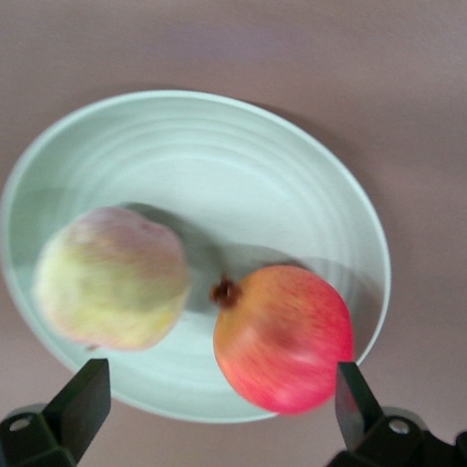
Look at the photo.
The red fruit measures 2.9 inches across.
From the lens, the red fruit is about 7.4 inches away.
From the lens, the plate is about 8.6 inches away.
The distance from the plate at <254, 195> to the red fruit at <283, 335> is 3.1 inches.
